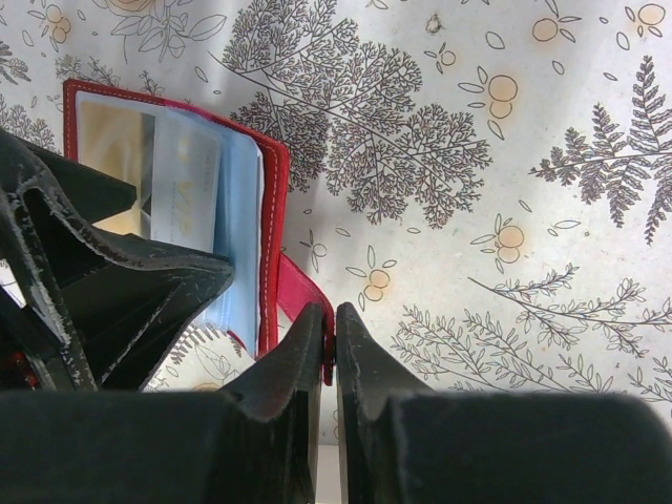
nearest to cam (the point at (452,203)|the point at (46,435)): The point at (46,435).
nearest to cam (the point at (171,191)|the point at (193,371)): The point at (171,191).
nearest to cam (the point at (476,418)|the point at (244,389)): The point at (476,418).
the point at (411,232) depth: 0.204 metres.
